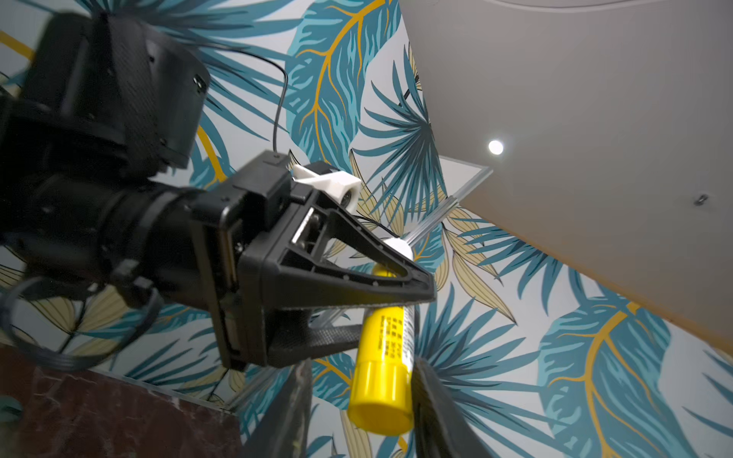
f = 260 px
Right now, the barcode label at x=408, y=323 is 3.3 cm from the gripper tips.
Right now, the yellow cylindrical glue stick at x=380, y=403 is 1.1 cm from the gripper tips.
